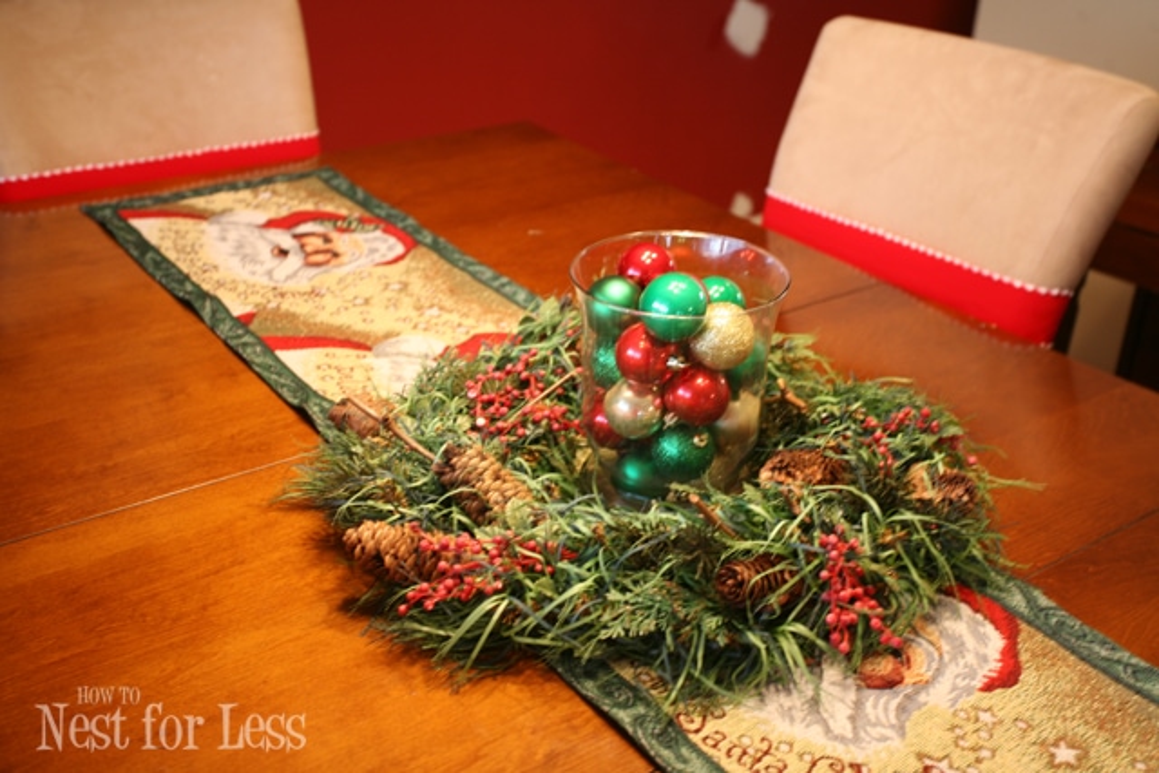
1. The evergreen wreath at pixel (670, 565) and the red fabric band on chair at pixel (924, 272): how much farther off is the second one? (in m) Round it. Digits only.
0.7
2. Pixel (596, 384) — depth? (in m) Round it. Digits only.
1.3
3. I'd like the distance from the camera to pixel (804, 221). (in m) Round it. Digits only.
2.1
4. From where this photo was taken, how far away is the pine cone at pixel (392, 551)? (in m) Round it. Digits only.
1.2
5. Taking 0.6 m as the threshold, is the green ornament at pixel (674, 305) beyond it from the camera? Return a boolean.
true
